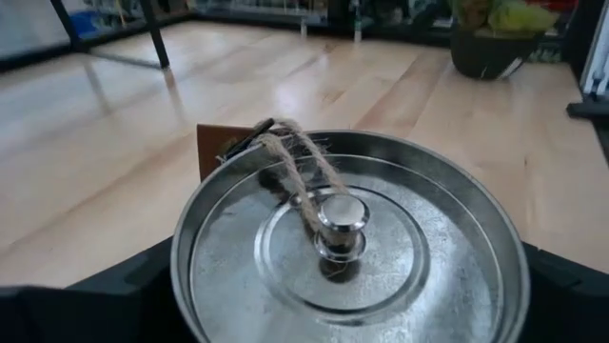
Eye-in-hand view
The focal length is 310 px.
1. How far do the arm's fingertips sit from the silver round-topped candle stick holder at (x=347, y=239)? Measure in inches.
1.0 in
